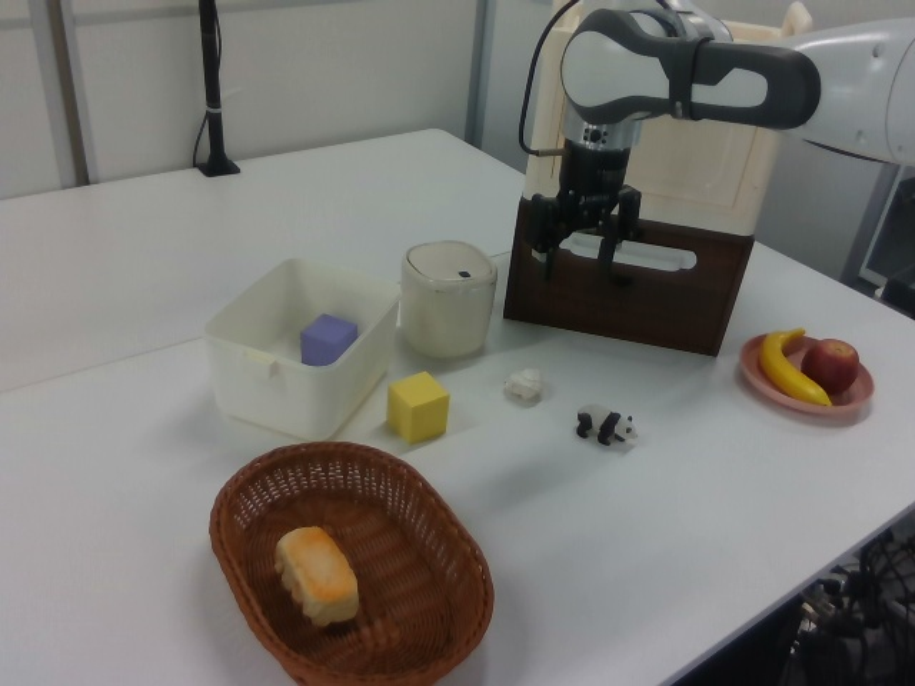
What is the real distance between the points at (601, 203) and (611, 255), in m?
0.077
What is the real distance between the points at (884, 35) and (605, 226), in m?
0.424
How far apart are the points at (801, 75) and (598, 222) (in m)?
0.378
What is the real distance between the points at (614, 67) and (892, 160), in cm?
24.4
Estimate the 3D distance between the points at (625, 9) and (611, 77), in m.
0.136
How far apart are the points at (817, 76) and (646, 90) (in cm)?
14.6
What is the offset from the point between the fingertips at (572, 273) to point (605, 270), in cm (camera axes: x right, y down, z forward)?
4.2, -0.4, 1.2
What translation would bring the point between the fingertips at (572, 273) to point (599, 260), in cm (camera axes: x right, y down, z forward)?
3.6, -1.7, 1.9
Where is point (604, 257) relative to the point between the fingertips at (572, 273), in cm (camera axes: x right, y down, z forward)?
4.0, -2.0, 1.1
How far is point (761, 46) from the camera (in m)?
0.693
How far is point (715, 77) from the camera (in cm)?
70.9
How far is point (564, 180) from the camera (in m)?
0.986
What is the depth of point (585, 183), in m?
0.968
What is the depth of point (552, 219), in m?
1.020
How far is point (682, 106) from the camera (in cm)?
74.0
